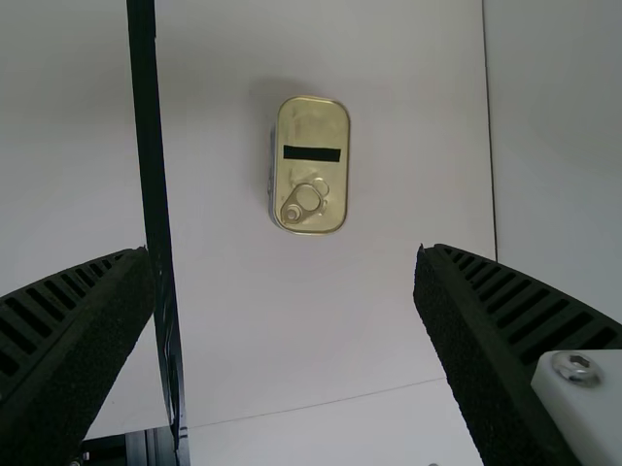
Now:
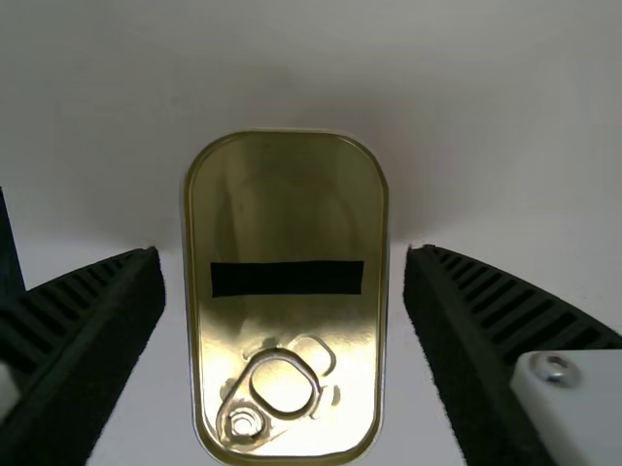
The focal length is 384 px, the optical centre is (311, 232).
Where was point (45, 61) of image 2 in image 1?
[193, 66]
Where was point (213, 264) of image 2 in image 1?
[284, 145]
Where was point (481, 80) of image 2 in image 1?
[382, 98]
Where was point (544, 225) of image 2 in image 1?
[410, 164]
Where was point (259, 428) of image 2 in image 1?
[298, 216]
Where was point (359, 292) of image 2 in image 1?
[338, 161]
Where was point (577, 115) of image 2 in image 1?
[420, 117]
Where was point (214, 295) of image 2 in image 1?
[284, 158]
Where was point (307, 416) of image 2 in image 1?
[317, 212]
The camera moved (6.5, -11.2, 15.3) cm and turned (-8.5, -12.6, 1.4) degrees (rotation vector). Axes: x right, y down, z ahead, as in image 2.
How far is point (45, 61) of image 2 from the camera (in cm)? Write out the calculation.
Same point in image 1: (193, 66)
Lens distortion: small
Corrected for the turn = (193, 66) rotated by (8.5, 12.6, -1.4) degrees = (271, 5)
Shift in x = 271 - 45 = 226 px
Pixels from centre = 271 - 311 = -40 px
Depth = (focal length × move right - pixels from centre × move ahead) / shift = (384 × 6.5 - (-40) × 15.3) / 226 = (2496 - (-612)) / 226 = 3108 / 226 = 13.8 cm
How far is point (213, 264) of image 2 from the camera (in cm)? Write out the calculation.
Same point in image 1: (284, 145)
Lens distortion: small
Corrected for the turn = (284, 145) rotated by (8.5, 12.6, -1.4) degrees = (367, 81)
Shift in y = 81 - 264 = -183 px
Pixels from centre = 81 - 232 = -151 px
Depth = (focal length × move down - pixels from centre × move ahead) / shift = (384 × (-11.2) - (-151) × 15.3) / (-183) = (-4300.8 - (-2310.3)) / (-183) = -1990.5 / (-183) = 10.9 cm
